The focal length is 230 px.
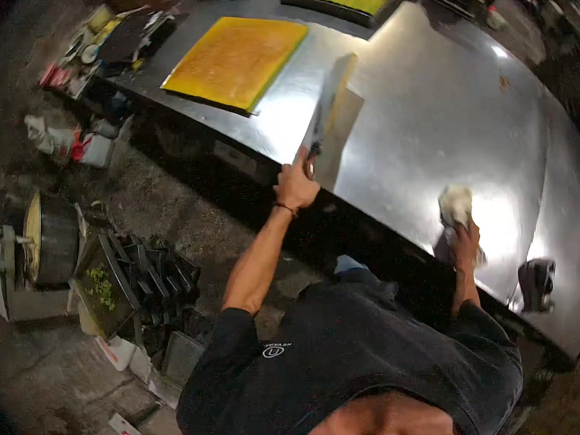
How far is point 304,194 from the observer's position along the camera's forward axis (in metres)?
0.462

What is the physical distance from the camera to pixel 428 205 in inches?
21.84

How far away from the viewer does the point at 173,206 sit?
4.765ft

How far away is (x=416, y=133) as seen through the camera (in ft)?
1.890

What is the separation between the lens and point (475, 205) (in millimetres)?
504

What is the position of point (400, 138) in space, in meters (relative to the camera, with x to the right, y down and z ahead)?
(0.313, -0.226, 0.581)

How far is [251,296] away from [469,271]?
20.53 inches

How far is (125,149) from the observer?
1602 millimetres

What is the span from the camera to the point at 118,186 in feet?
5.141

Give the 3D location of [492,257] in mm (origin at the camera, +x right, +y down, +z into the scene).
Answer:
(581, 118, 473)

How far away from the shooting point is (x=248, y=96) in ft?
2.097

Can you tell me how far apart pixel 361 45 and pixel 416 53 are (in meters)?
0.220

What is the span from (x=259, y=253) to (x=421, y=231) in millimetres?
432

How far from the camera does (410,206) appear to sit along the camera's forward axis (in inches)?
22.24

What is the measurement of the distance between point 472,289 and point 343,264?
43.2 centimetres

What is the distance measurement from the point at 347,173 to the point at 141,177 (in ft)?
5.387

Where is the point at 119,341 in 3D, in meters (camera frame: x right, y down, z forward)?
(-1.228, 0.878, 1.137)

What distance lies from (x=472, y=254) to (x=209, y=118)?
86.4 centimetres
